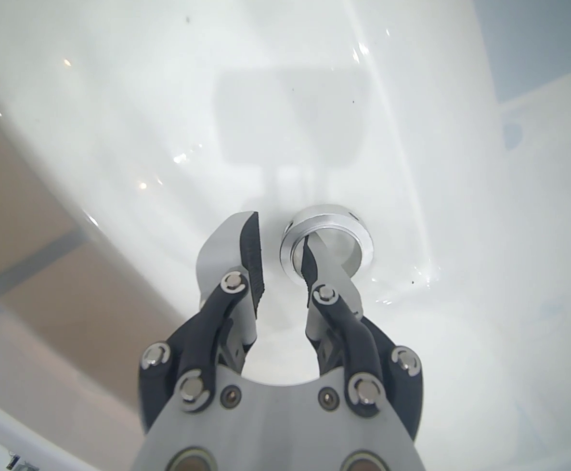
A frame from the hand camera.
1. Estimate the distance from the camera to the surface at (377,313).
The depth of the surface at (377,313) is 0.157 meters.
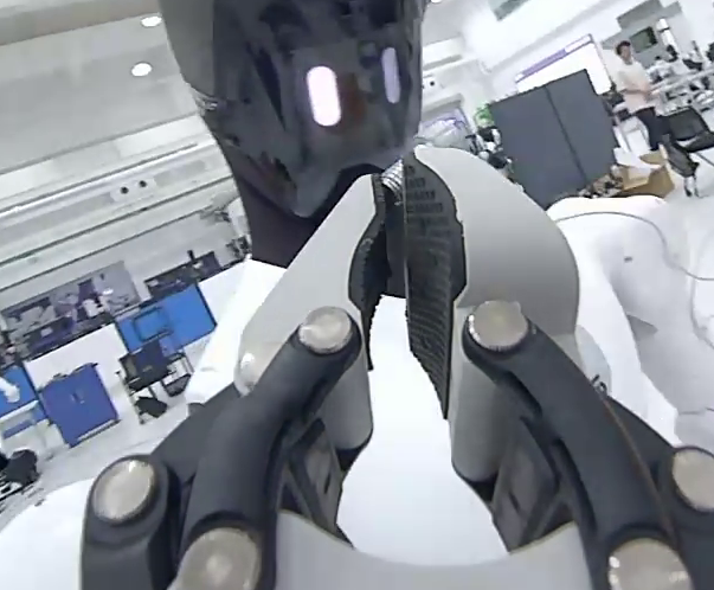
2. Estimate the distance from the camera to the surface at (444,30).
The depth of the surface at (444,30) is 6.289 meters.
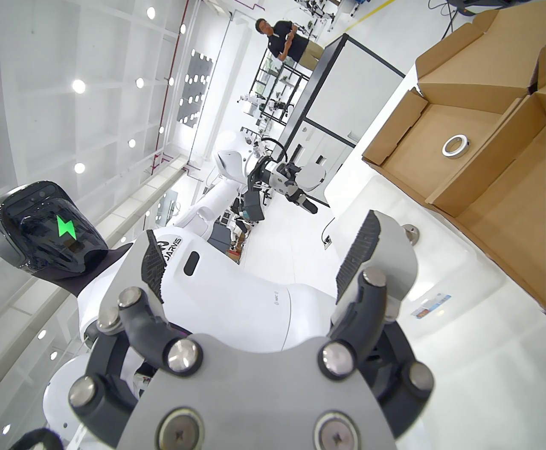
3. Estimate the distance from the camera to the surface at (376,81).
The depth of the surface at (376,81) is 0.879 meters.
